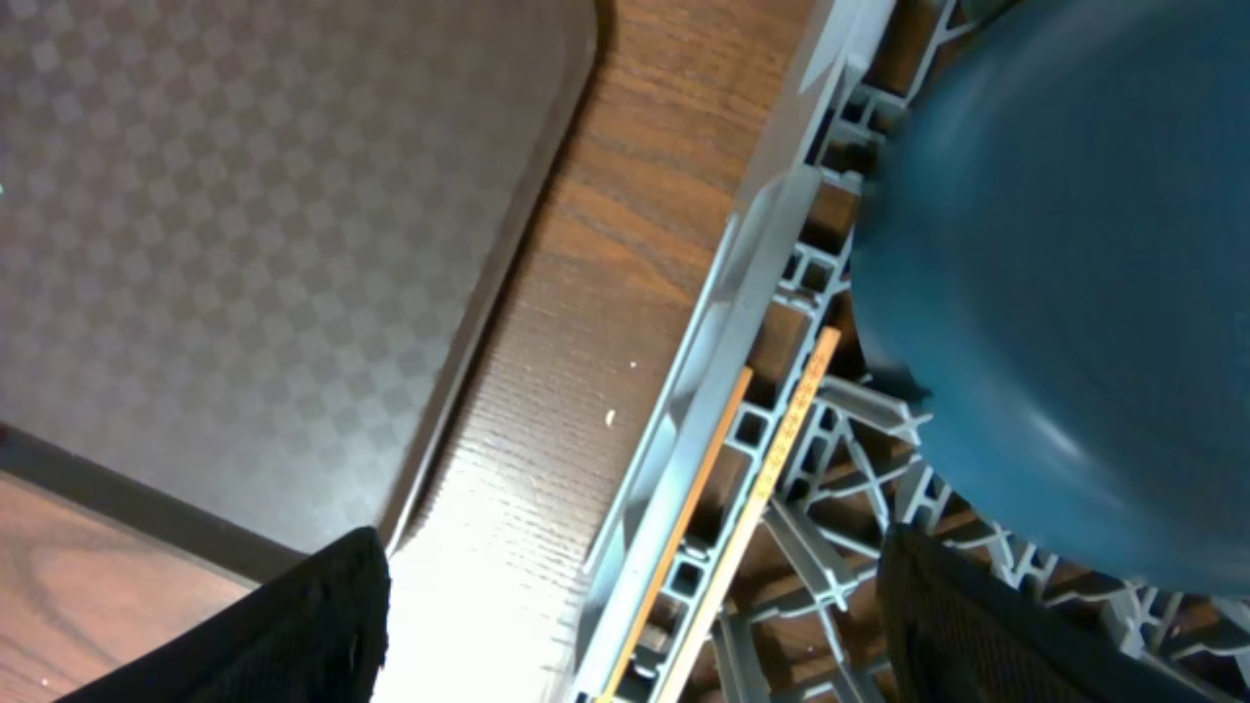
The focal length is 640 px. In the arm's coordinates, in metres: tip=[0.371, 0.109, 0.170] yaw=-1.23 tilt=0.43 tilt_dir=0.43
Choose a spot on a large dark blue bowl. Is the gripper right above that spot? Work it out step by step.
Large dark blue bowl: pixel (1051, 260)
Going straight down, the gripper lands at: (636, 437)
Gap right in the image ≈ 0.111 m
Gap up in the image ≈ 0.059 m
Image right, in the arm's axes = (cos(yaw), sin(yaw)) = (cos(-1.23), sin(-1.23)) = (0.334, -0.942)
Image up, in the arm's axes = (-sin(yaw), cos(yaw)) = (0.942, 0.334)
Move = gap right × image right + gap up × image up = 0.111 × (0.334, -0.942) + 0.059 × (0.942, 0.334) = (0.093, -0.085) m
Goal = tip + move = (0.371, 0.109) + (0.093, -0.085) = (0.464, 0.024) m
Length of the move = √(0.093² + (-0.085)²) = 0.126 m
Lined up (within 0.02 m)? 0.126 ≥ 0.02, so no
